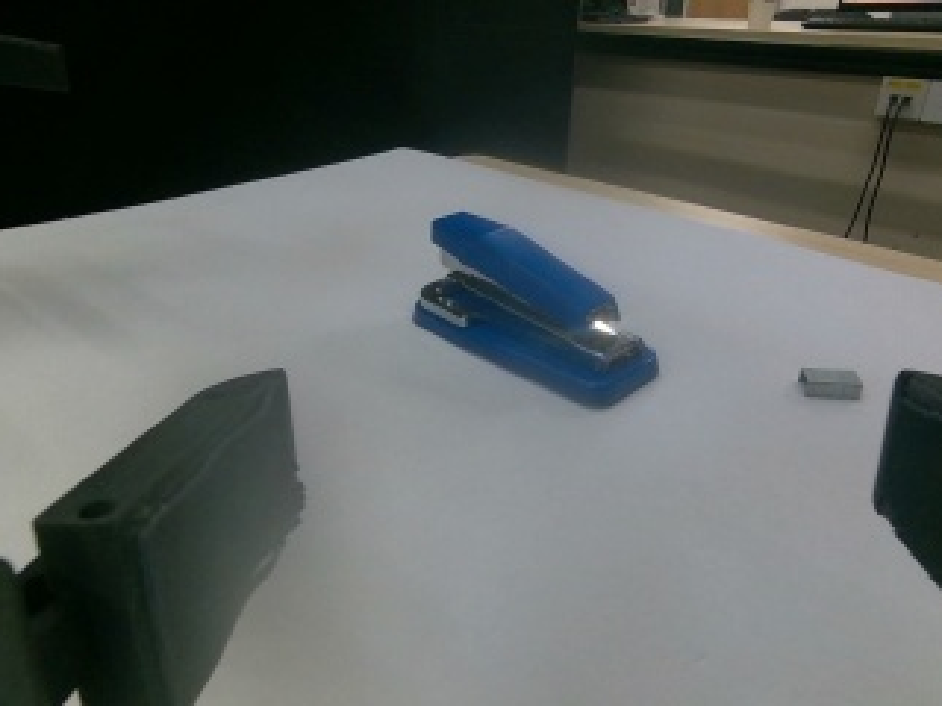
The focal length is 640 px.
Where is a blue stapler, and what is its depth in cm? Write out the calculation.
Pixel: (516, 307)
Endpoints: (509, 370), (563, 262)
Apparent span = sqrt((563 - 509)^2 + (370 - 262)^2) = 121 px
Real span: about 5.7 cm
Distance = focal length * real span / apparent span = 640 * 5.7 / 121 = 30.1 cm
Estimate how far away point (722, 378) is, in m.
0.30
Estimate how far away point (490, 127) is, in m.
1.24
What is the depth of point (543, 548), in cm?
20.8
